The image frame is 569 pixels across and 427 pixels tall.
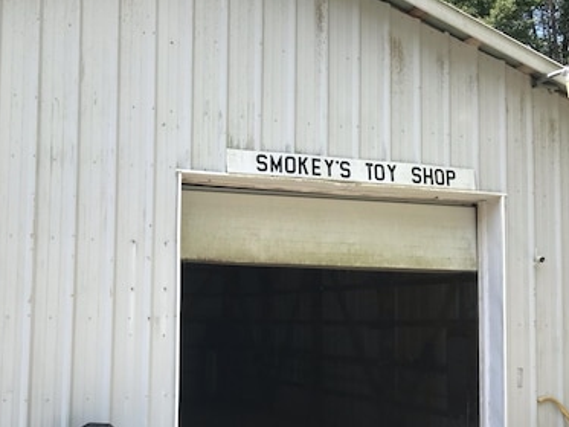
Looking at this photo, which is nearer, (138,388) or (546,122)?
(138,388)

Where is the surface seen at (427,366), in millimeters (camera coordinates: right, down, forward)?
(2125, 2290, 11612)

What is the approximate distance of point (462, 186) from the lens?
6938 millimetres

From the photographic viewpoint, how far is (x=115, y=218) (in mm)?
5605

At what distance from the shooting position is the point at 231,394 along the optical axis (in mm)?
17173

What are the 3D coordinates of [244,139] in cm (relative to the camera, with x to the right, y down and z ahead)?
(-32, -58, 612)

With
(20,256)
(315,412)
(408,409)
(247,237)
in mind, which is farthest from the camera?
(315,412)

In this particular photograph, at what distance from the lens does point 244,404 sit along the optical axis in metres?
16.5

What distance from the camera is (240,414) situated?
50.4 feet

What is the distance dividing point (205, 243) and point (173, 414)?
142cm

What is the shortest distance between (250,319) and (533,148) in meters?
10.3

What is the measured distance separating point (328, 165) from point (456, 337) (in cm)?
546

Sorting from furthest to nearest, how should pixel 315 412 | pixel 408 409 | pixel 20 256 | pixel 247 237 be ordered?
1. pixel 315 412
2. pixel 408 409
3. pixel 247 237
4. pixel 20 256

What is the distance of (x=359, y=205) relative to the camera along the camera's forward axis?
6866 millimetres

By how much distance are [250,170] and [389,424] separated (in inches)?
298

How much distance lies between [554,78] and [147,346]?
4.37 meters

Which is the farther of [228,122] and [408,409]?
[408,409]

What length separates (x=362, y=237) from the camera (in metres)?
6.86

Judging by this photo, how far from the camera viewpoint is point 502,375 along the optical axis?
6923 mm

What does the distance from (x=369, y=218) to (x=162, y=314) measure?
2186 millimetres

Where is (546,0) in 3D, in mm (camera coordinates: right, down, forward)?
(10959, -8901, 34518)

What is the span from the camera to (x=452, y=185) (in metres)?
6.88
